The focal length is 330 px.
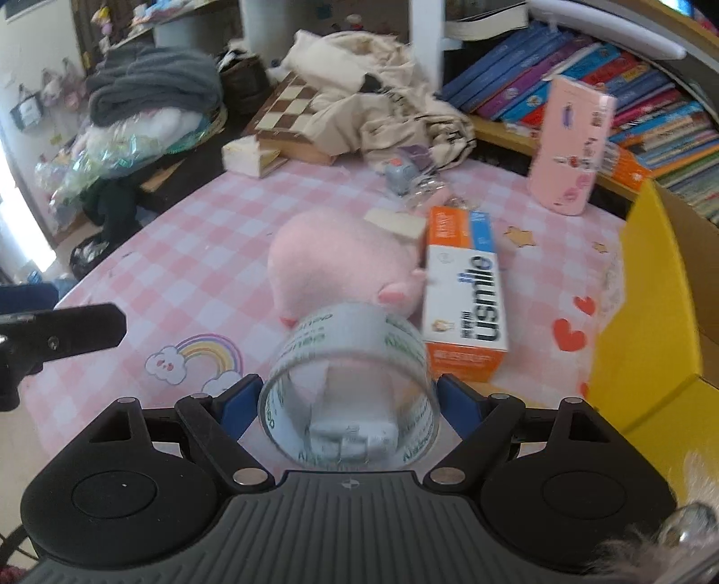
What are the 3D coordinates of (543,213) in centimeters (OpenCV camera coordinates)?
(23.3, -10.3, 34.2)

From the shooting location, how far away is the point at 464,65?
1.368 ft

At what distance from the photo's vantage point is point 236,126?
1.499 feet

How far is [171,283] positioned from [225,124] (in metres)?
0.32

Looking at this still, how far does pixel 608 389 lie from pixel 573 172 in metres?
0.26

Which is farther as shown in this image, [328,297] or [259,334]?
[259,334]

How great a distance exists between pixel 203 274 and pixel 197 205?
0.14 metres

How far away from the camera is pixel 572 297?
0.837 ft

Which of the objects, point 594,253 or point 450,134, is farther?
point 450,134

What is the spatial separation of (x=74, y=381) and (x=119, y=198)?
0.986 ft

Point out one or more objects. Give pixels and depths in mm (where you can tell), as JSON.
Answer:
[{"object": "pink case", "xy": [570, 147], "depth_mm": 283}, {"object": "pink plush toy", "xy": [342, 264], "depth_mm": 206}, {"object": "orange-and-white carton", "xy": [467, 292], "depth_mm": 212}, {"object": "yellow box", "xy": [648, 315]}, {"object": "counter", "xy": [189, 251], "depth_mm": 320}]

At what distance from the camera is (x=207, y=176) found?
42.1 centimetres

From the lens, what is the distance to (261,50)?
57.2 centimetres

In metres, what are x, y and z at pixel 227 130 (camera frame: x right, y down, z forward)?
(-0.189, -0.265, 0.455)

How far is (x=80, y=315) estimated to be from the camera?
96mm

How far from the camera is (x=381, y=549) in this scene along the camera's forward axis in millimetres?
39

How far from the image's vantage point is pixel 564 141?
285 mm

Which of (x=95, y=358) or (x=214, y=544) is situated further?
(x=95, y=358)
